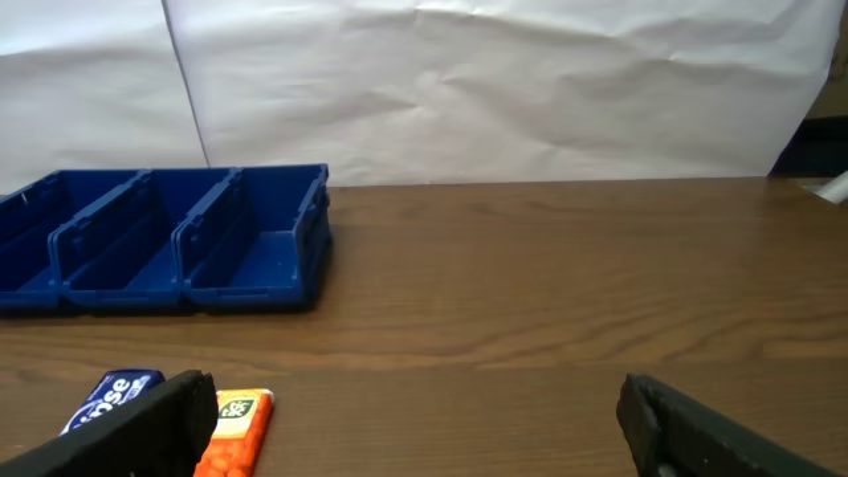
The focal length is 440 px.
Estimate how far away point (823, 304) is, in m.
0.38
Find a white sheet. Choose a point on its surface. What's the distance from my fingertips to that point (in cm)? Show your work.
Where the fingertips would meet: pixel (423, 376), depth ≈ 9.9 cm
White sheet: pixel (411, 92), depth ≈ 54.3 cm
Ahead = object depth - fingertip depth = 54.3 - 9.9 = 44.4 cm
Right of the fingertips ≈ -1.3 cm
Down from the fingertips ≈ -21.9 cm
Total distance = √(ahead² + right² + down²) = √(44.4² + (-1.3)² + (-21.9)²) = 49.5 cm
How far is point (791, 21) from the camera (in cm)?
51.7
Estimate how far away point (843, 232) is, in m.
0.49
